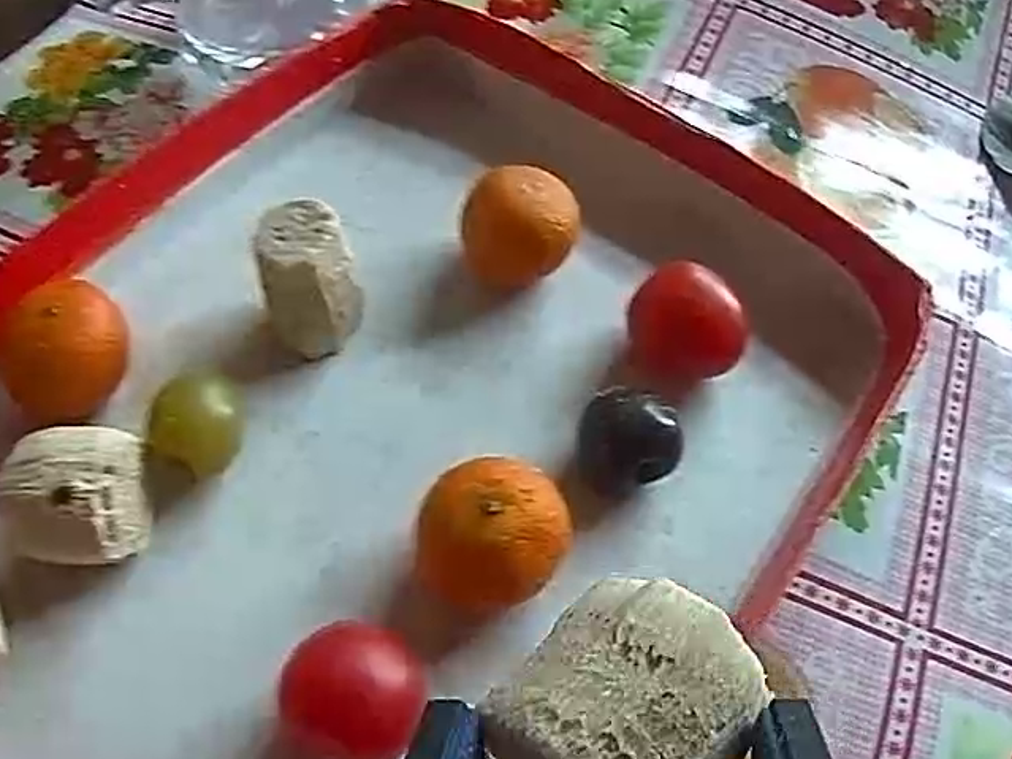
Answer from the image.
Which side edge of the image is the green grape at 194,422 not nearer to than the rough beige chunk, left or right? -> right
Which side should I shove the green grape at 194,422 from, right or left, so it slides out of the frame across the closer side edge? -> right
If fog creeps into the image from the top edge, which of the dark plum or the rough beige chunk is swallowed first? -> the dark plum
If you ran a tape measure from the lens to each object, which of the rough beige chunk or the green grape at 194,422 would give the smaller reading? -> the rough beige chunk
